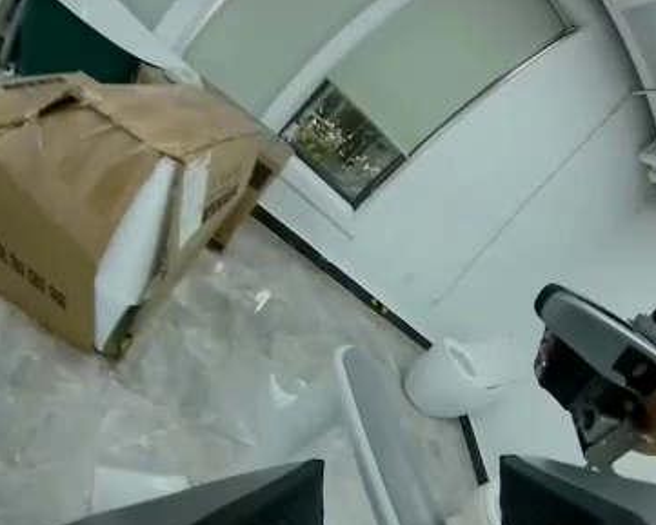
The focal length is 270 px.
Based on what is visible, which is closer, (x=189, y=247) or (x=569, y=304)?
(x=569, y=304)

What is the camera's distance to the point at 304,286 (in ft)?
5.671

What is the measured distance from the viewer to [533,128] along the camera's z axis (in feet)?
4.812

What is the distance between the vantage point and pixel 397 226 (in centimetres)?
188.6

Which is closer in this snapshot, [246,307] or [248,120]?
[248,120]

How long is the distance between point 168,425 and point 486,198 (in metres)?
2.067

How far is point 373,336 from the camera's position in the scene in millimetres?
1834

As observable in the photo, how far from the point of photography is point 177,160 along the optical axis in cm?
47.1

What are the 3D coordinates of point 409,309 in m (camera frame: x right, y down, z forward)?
(0.658, 0.375, 2.144)

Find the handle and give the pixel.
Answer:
(387, 467)

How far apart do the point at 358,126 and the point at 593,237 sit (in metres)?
2.043

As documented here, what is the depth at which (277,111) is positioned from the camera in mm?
1671

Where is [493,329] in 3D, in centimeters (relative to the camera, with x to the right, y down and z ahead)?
(147.3, 56.5, 210.8)

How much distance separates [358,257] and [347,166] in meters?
0.651

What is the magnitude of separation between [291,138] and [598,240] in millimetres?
2508

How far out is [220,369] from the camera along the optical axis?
0.948m

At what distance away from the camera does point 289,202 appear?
6.188 ft

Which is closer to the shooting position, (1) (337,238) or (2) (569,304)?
(2) (569,304)
